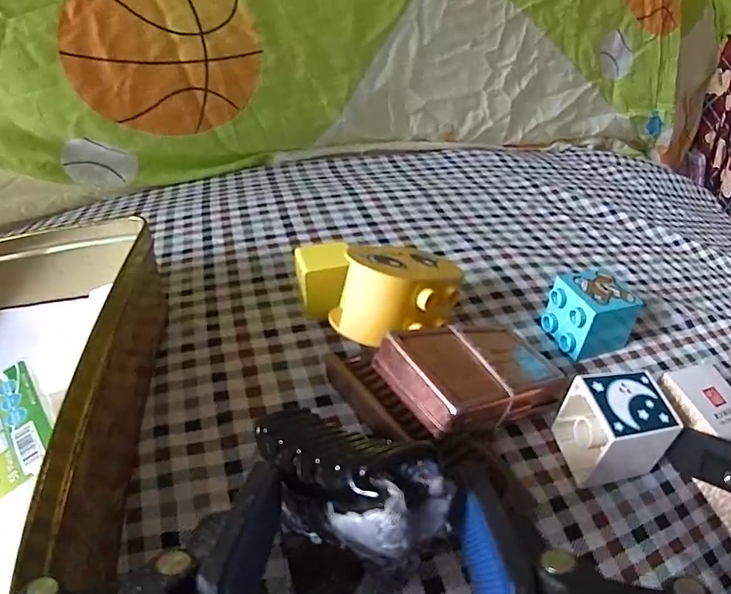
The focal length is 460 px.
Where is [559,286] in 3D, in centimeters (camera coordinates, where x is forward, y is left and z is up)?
(21.1, -9.5, 0.7)

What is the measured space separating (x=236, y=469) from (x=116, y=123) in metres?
0.287

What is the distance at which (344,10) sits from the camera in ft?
1.041

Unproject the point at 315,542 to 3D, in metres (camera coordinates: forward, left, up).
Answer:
(0.101, 0.013, -0.060)

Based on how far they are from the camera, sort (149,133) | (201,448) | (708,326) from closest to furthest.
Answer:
(201,448)
(708,326)
(149,133)

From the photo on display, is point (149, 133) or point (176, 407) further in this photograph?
point (149, 133)

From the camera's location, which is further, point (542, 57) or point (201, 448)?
point (542, 57)

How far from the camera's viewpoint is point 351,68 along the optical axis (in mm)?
351

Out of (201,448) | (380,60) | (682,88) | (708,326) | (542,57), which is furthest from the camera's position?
(682,88)

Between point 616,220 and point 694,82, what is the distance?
451 millimetres

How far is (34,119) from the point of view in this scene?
264 mm

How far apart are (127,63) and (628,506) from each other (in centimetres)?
39.5

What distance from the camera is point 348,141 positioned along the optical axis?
1.312 feet

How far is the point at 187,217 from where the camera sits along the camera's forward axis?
314 millimetres

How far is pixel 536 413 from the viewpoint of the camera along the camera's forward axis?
17.8 cm

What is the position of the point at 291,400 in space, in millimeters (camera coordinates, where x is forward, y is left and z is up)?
(180, 30, -42)

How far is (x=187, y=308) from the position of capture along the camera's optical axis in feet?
0.752

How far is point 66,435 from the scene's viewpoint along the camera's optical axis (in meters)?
0.105

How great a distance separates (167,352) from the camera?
20.1cm

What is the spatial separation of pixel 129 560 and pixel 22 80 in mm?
329

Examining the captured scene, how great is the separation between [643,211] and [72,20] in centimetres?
50.8

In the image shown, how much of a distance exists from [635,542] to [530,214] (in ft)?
0.877

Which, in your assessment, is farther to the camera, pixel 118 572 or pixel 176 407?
pixel 176 407
